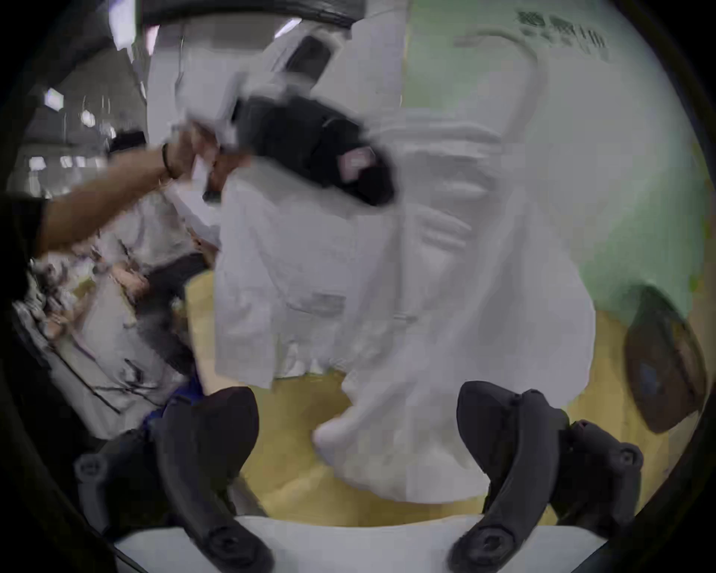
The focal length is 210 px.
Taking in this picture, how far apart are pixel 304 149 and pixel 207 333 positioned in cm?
36.1

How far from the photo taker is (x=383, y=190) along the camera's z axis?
0.411ft

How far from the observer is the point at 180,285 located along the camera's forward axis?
2.581 ft

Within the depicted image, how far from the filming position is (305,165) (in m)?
0.12

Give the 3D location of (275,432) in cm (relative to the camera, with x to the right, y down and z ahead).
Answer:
(-9.6, 16.8, 19.7)

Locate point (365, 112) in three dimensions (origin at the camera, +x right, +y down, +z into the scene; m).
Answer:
(0.024, -0.589, 0.559)

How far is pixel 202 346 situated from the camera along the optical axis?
0.967 feet

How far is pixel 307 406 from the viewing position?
0.23 meters

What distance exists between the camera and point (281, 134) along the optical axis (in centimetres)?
10.1

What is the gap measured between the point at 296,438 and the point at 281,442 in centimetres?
1.8

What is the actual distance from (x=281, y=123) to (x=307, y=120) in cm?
1.5

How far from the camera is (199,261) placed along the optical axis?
3.010 ft

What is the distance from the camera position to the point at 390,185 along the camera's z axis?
0.12 metres

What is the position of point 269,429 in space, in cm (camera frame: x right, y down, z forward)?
(-10.5, 16.8, 19.9)

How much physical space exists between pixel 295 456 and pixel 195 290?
452 millimetres

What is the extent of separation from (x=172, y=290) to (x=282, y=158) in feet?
3.54

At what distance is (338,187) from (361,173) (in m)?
0.02

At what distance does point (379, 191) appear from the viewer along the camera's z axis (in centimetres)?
12.6
